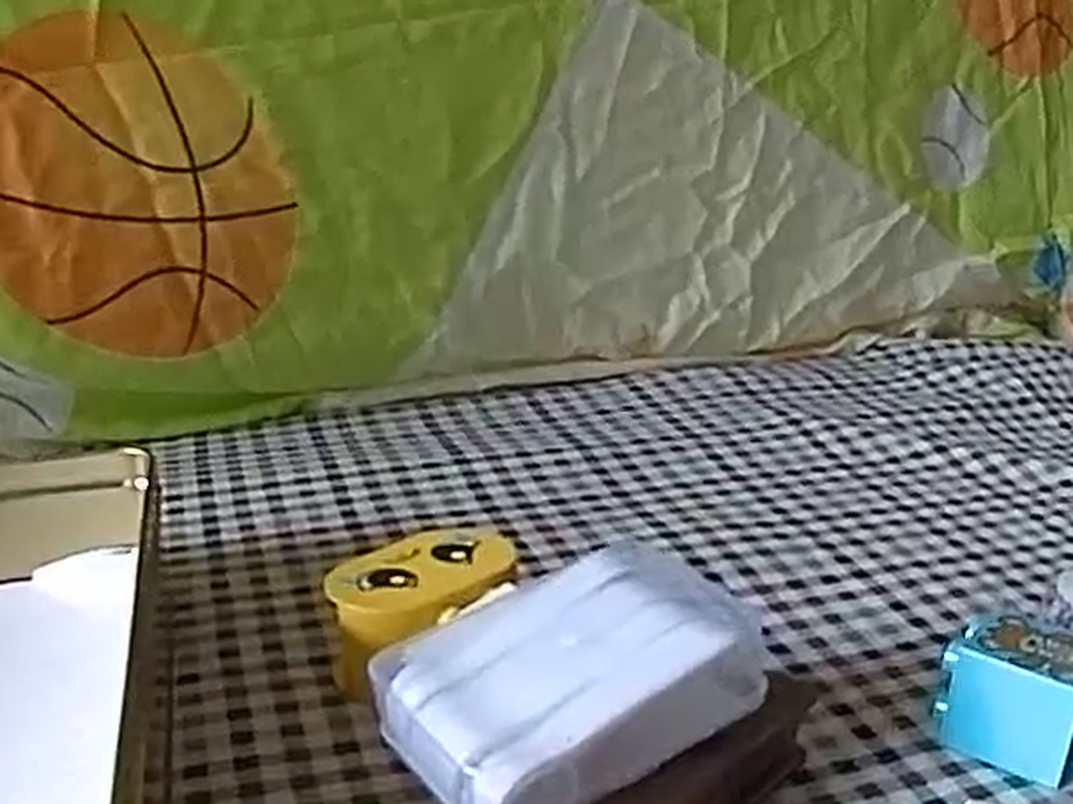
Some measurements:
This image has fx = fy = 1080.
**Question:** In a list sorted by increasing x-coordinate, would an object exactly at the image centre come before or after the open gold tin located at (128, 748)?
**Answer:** after

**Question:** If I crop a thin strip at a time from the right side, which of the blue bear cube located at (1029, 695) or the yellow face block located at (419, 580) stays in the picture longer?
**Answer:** the yellow face block

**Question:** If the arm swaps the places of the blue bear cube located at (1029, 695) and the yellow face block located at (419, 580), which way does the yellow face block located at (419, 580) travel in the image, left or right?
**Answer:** right

